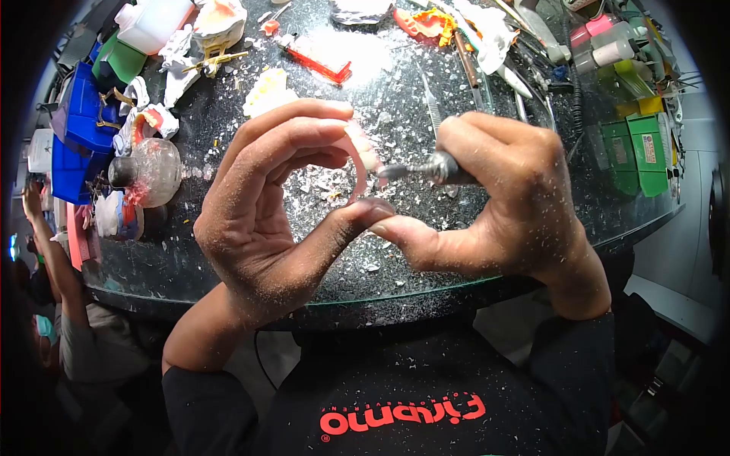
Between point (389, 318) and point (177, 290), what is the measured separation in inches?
10.39

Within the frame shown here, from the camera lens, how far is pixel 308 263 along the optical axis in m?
0.108

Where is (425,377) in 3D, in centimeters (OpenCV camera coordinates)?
(5.5, 15.9, 19.7)

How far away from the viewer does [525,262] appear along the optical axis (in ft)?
0.341

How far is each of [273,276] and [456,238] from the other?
9.1cm

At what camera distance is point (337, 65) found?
0.609 feet

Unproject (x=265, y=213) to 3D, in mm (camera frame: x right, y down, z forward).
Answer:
(-62, -5, 127)

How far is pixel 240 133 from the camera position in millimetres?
87

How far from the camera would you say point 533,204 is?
8.5 centimetres

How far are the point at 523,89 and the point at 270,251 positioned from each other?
0.273 metres

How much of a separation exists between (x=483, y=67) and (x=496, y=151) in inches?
6.56

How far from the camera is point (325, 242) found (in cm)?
11.0

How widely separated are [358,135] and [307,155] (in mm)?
39

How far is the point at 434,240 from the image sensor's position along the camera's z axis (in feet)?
0.337

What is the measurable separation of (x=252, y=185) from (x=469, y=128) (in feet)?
0.330

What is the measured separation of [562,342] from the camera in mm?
166

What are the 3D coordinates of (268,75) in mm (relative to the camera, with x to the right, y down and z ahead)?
(-94, -134, 167)

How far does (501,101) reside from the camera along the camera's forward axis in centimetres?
20.1
